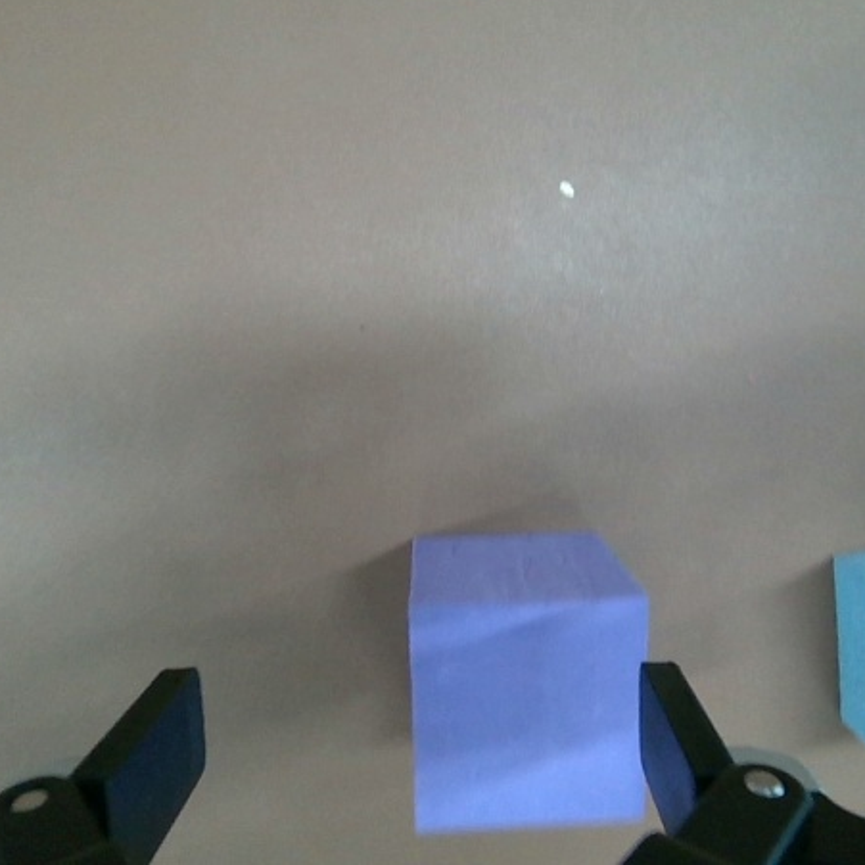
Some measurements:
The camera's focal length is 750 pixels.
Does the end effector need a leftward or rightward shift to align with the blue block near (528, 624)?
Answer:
For alignment with the blue block near (528, 624), the direction of travel is right.
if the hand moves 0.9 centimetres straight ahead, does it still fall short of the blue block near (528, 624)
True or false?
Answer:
True
